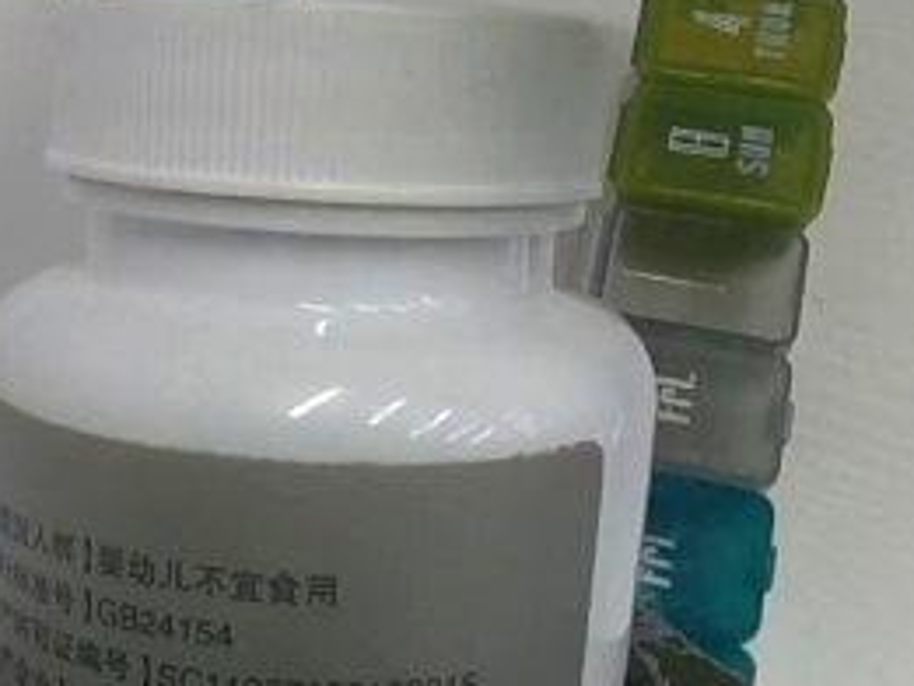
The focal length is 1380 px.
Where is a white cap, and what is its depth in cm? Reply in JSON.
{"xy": [197, 92], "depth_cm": 8.2}
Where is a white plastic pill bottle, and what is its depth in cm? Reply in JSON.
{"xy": [313, 460], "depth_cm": 8.0}
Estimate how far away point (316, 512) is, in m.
0.081
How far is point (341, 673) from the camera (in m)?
0.083
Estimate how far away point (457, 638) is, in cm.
8.4
